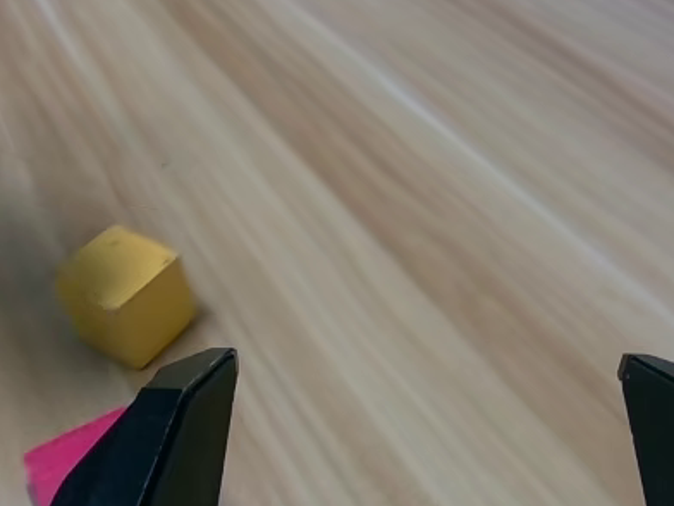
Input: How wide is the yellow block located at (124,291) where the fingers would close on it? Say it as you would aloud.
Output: Five centimetres.
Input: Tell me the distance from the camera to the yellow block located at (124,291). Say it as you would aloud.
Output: Twenty-seven centimetres.
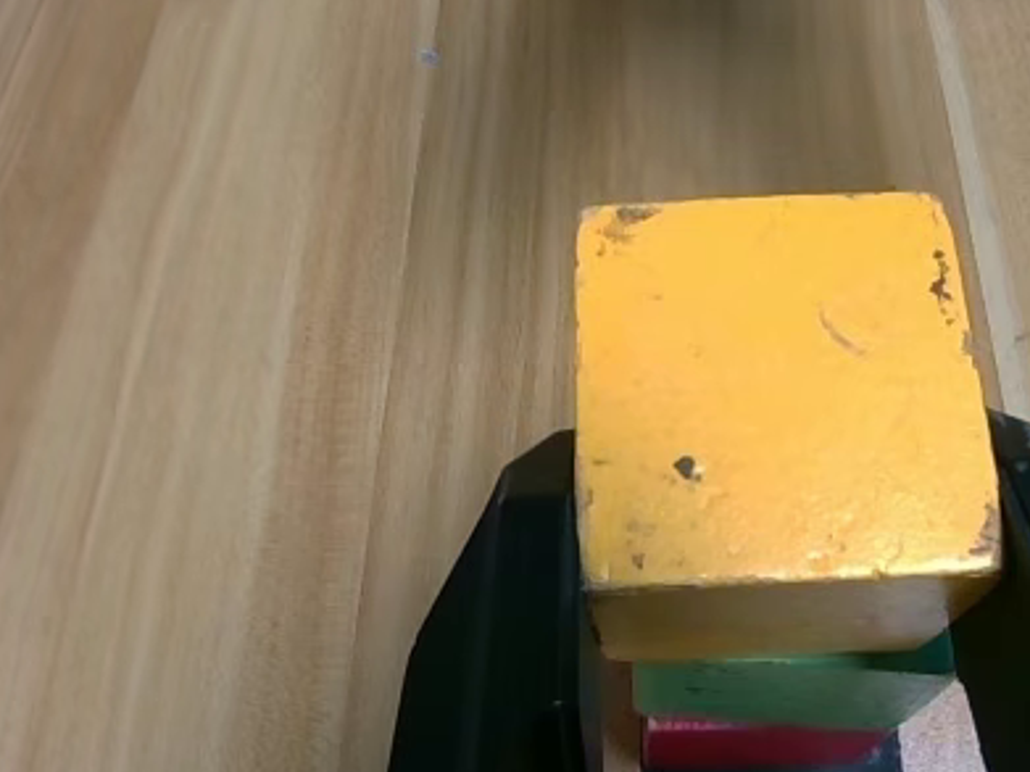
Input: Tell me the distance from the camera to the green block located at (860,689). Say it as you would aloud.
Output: Thirteen centimetres.
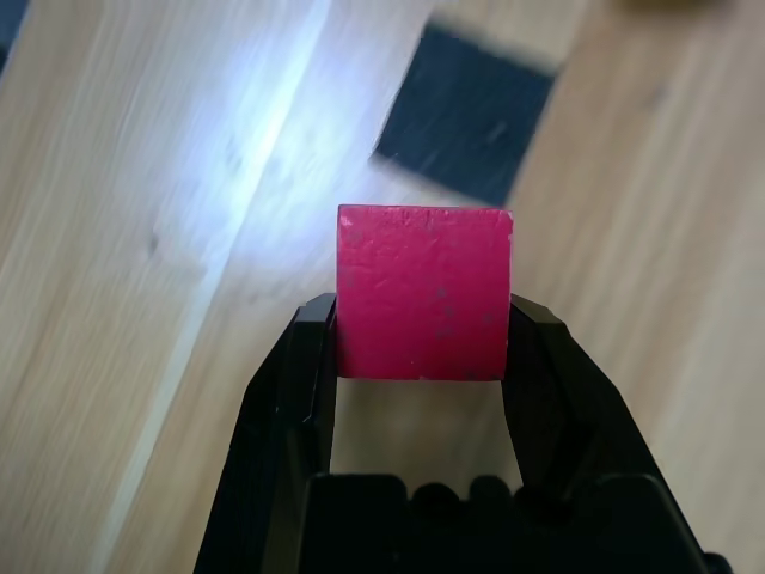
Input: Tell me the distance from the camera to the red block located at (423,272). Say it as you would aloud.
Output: Eleven centimetres.
